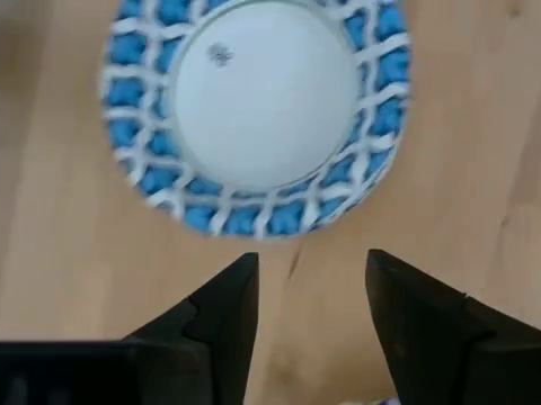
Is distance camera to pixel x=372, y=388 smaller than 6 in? No
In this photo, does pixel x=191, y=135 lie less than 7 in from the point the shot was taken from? No
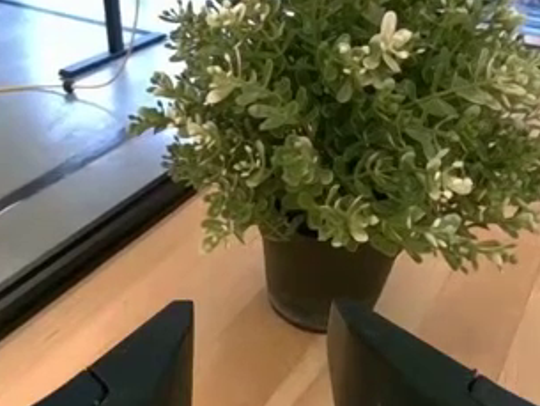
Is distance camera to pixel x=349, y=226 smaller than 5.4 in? No
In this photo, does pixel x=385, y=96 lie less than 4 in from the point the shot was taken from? No
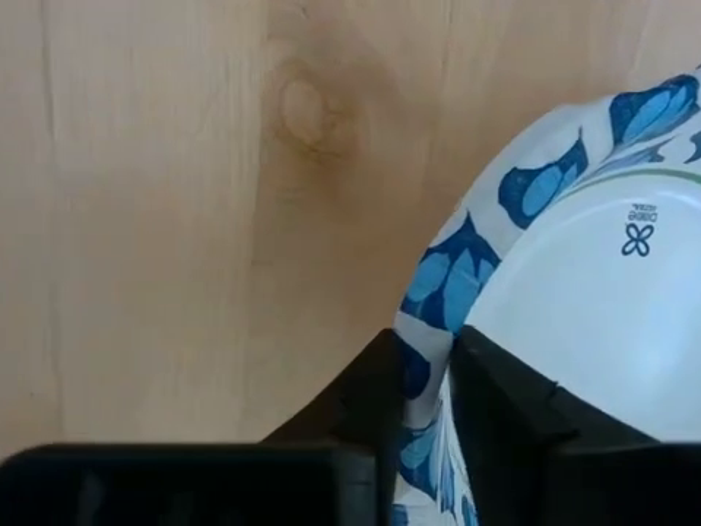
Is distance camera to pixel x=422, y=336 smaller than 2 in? No
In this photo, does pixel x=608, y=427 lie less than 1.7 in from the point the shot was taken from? No
